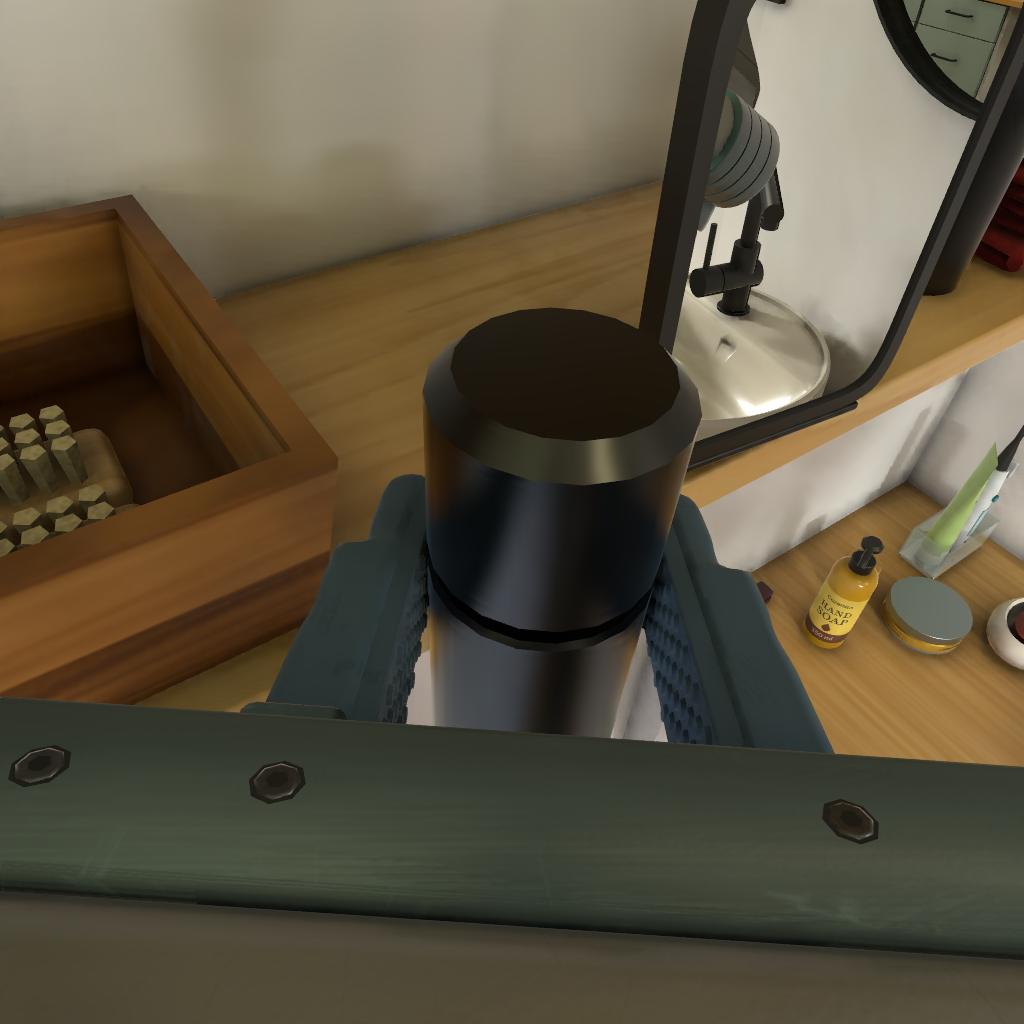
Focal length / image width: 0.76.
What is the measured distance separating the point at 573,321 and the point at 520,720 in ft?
0.233

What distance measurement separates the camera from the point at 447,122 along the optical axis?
360 millimetres

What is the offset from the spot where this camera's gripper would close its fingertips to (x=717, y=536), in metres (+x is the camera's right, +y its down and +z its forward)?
(0.214, 0.023, 0.678)

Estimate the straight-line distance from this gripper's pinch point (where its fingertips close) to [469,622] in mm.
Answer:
39

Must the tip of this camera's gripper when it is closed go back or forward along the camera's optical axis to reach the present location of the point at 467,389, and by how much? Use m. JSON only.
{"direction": "back", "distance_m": 0.056}

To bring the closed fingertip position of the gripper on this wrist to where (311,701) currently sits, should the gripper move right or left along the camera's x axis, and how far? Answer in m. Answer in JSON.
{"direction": "left", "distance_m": 0.030}

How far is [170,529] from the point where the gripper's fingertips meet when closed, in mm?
79

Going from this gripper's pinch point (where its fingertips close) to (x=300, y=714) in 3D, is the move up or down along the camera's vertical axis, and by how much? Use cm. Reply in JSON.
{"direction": "down", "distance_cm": 2.0}

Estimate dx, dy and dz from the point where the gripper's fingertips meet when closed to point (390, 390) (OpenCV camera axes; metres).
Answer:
(-0.053, -0.050, 0.144)

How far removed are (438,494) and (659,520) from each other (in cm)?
3.3

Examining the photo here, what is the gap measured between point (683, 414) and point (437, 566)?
0.047 m

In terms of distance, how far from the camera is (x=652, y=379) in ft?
0.368

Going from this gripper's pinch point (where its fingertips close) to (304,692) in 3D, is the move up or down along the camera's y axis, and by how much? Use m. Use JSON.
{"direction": "down", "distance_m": 0.019}

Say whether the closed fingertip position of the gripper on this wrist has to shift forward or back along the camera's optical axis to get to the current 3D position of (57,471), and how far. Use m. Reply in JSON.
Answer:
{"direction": "forward", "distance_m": 0.072}

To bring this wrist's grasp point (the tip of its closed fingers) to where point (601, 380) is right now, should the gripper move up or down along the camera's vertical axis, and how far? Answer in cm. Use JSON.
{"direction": "up", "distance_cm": 2.2}

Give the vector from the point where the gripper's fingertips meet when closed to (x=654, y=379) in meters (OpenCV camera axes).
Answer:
(0.015, -0.022, -0.052)

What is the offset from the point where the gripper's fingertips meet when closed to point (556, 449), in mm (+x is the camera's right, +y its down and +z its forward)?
(0, -11, -62)

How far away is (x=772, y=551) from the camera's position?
0.970 meters

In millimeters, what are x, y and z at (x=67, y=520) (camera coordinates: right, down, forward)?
(-115, 2, 203)

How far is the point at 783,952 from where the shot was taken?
0.058 m
